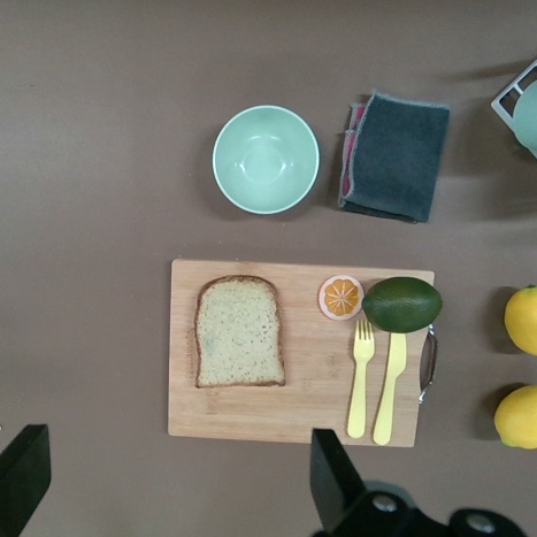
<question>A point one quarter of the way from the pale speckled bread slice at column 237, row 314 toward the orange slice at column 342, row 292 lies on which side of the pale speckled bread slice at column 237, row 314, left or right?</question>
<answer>right</answer>
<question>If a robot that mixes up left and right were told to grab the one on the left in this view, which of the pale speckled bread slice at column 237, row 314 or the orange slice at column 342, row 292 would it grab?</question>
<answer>the orange slice</answer>
